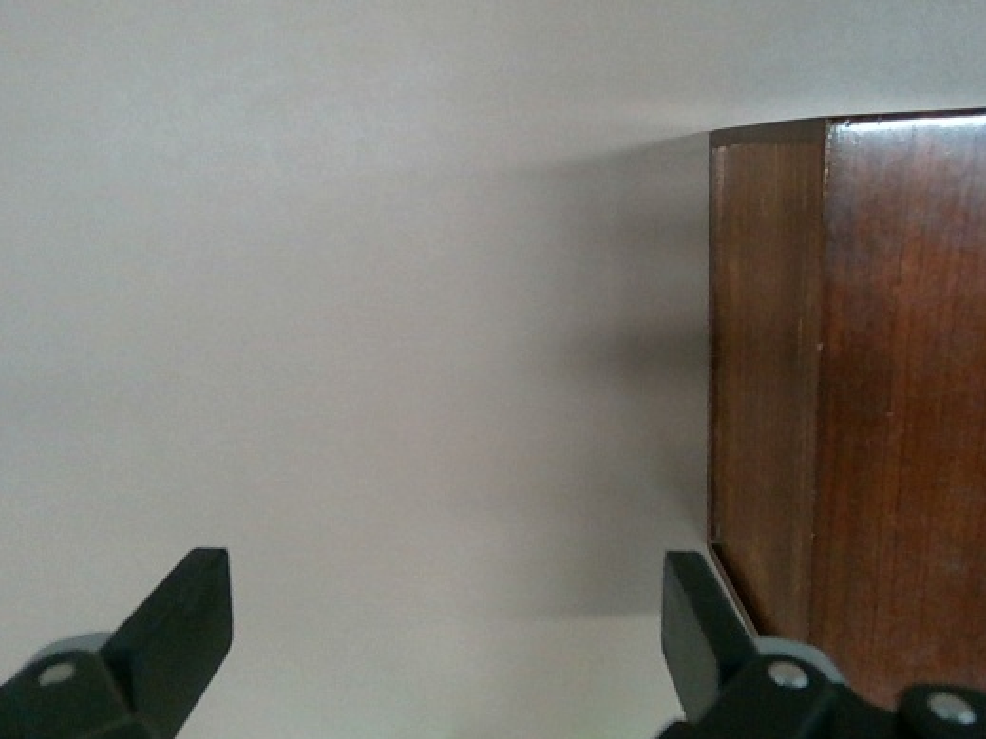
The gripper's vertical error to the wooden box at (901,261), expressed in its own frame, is 2.7 inches up.
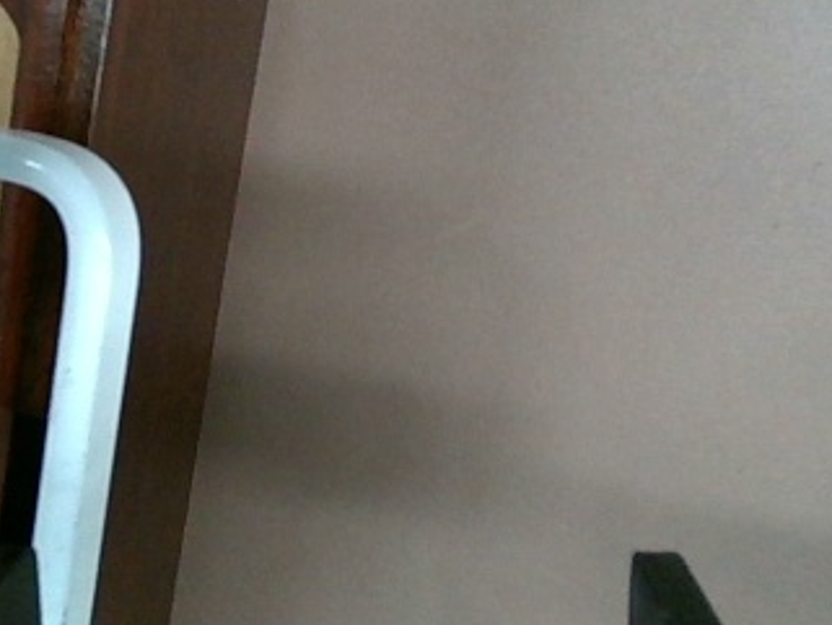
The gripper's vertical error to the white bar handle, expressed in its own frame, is 2.6 inches up.
